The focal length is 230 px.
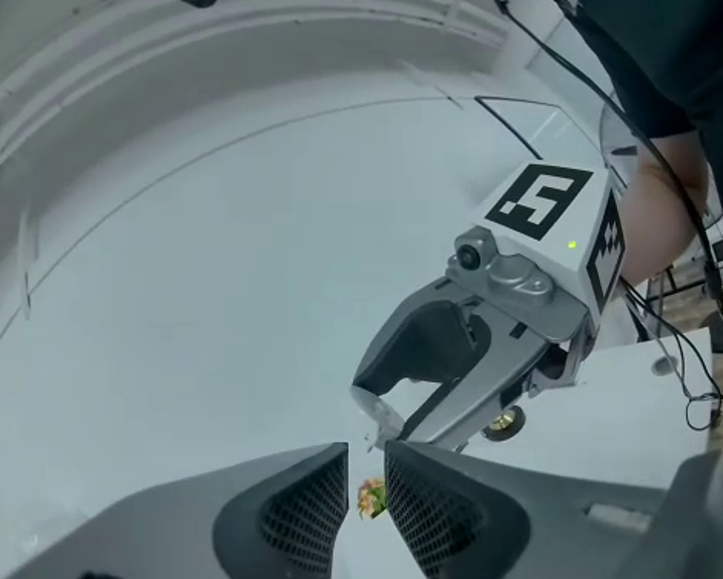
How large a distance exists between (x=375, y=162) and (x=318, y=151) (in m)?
0.234

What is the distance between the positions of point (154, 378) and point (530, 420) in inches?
41.52

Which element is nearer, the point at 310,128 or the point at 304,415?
the point at 304,415

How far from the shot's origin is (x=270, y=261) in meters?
0.693

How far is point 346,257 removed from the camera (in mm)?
744

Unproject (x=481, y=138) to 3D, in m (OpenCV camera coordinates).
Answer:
(0.691, -0.914, 1.198)

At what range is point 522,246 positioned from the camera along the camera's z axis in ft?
0.363

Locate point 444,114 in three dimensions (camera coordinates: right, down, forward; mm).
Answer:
(480, -1066, 1217)

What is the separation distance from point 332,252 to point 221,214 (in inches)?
15.95

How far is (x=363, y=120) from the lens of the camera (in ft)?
3.394

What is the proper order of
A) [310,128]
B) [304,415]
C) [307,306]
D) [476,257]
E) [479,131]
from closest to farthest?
[476,257] < [304,415] < [307,306] < [310,128] < [479,131]

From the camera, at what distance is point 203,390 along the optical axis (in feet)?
1.720

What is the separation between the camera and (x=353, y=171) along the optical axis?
889 millimetres

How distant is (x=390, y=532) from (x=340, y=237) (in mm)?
871

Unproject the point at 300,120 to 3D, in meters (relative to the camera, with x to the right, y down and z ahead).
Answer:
(-0.279, -0.783, 0.961)

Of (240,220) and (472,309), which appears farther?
(240,220)

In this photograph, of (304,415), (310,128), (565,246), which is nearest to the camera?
(565,246)

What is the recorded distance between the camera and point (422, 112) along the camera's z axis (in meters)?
1.172

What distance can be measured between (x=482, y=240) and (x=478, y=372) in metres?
0.079

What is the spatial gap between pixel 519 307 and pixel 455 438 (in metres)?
0.081

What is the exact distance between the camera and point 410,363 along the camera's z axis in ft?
0.565

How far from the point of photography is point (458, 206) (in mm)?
931
